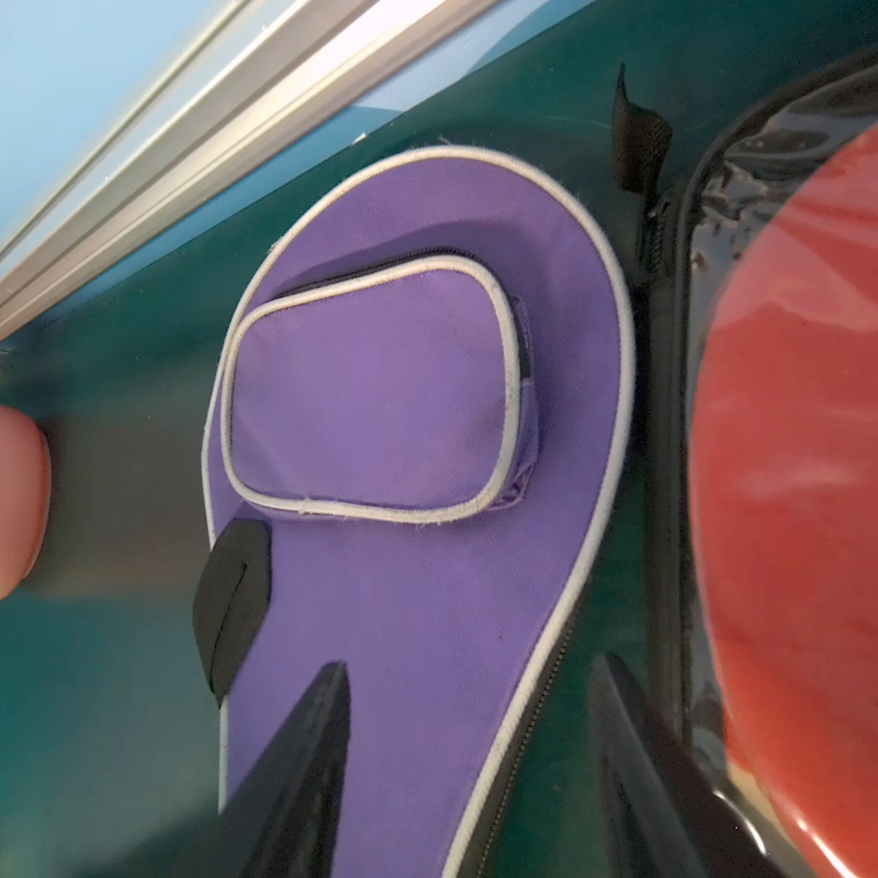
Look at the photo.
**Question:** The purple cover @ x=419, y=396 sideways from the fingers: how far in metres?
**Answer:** 0.012 m left

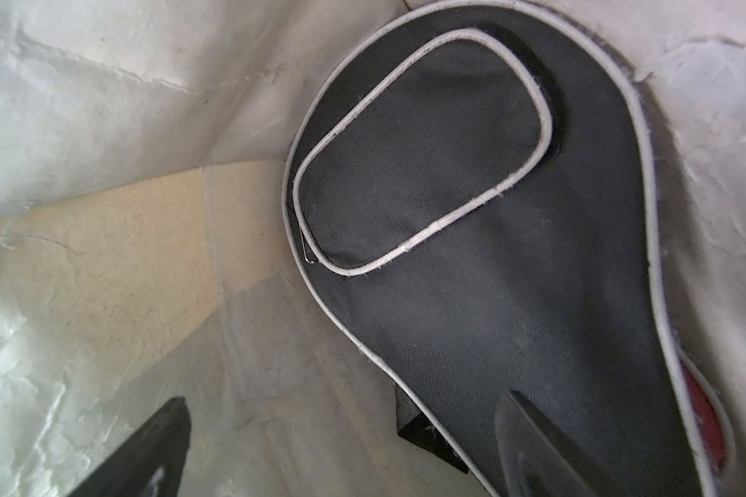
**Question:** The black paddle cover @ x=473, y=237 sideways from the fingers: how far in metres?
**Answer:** 0.075 m right

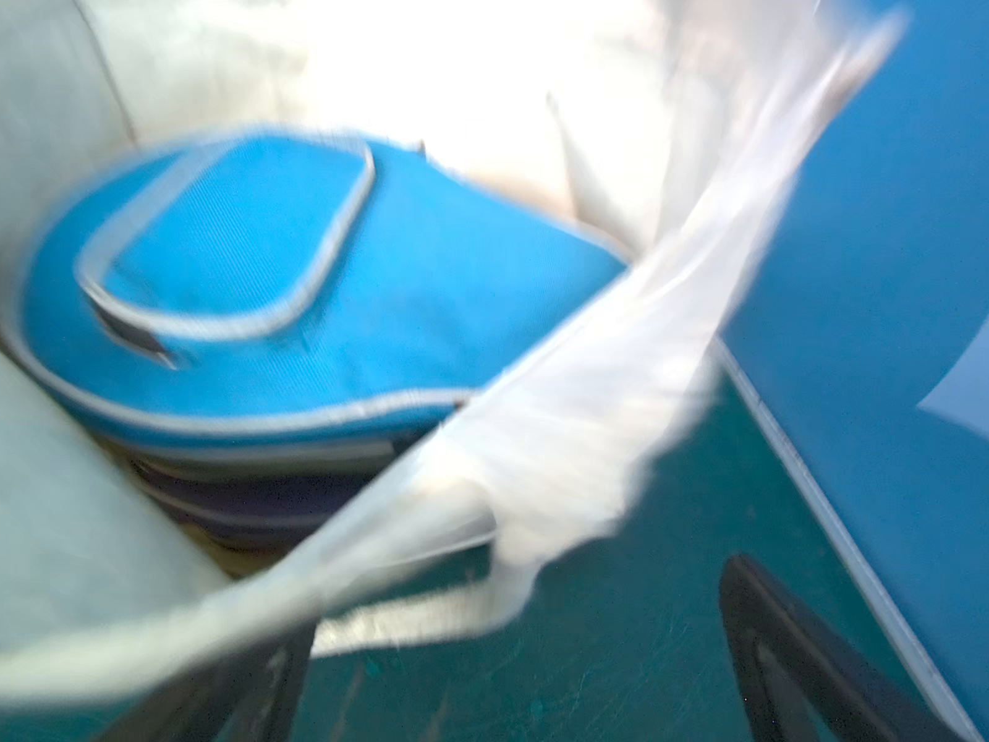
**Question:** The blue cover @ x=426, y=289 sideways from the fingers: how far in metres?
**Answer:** 0.037 m left

